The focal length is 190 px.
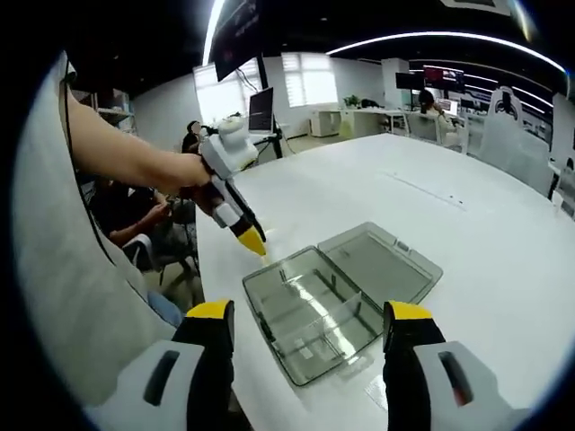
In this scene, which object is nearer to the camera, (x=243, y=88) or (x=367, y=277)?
(x=367, y=277)

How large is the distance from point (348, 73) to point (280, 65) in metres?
2.04

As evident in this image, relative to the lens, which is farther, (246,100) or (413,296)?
(246,100)

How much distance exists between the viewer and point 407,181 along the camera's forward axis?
1.638ft

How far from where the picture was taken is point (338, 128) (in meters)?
4.50

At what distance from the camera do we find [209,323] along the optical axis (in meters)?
0.08

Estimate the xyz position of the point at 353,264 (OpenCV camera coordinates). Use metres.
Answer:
(0.076, 0.068, 0.265)

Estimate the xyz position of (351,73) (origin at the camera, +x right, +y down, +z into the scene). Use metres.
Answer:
(1.478, -4.297, 4.248)

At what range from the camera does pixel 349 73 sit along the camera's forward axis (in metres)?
4.23

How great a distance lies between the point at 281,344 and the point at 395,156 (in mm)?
782

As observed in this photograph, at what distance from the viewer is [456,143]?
1.47 metres

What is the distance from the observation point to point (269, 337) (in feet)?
0.57

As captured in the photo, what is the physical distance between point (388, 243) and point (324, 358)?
0.20m

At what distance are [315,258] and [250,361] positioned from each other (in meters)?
0.18

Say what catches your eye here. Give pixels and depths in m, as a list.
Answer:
- box [310, 314]: 0.230 m

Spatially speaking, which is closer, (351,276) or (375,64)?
(351,276)

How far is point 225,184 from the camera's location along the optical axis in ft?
0.92

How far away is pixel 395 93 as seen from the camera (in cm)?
424.9
